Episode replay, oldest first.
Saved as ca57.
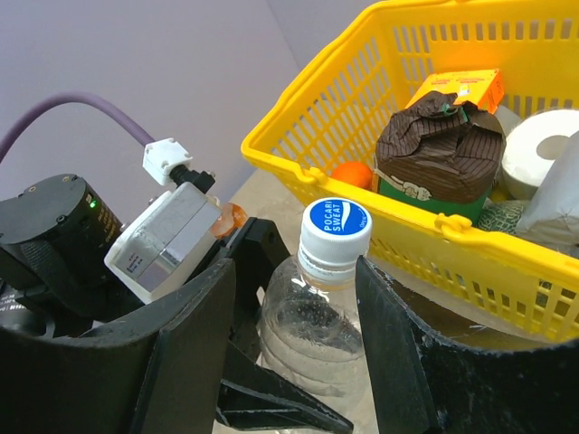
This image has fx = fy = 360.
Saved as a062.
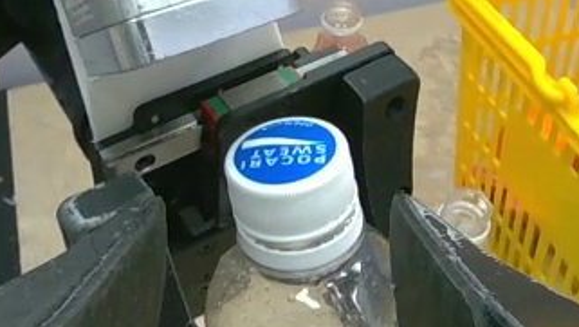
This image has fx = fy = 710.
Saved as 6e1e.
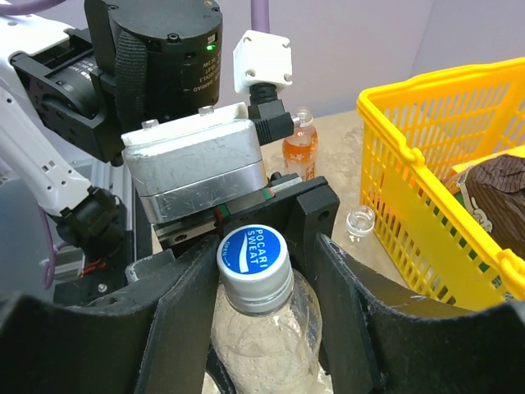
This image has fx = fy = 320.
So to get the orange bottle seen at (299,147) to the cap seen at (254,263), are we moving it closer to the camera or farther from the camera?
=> closer
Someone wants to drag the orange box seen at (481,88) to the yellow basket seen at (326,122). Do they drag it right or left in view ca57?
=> left
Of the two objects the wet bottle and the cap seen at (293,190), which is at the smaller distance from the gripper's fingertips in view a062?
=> cap
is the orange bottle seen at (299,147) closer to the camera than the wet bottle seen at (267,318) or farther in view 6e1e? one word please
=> farther
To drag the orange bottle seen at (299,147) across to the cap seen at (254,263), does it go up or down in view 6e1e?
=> down
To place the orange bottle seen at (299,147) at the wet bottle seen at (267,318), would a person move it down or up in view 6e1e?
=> down
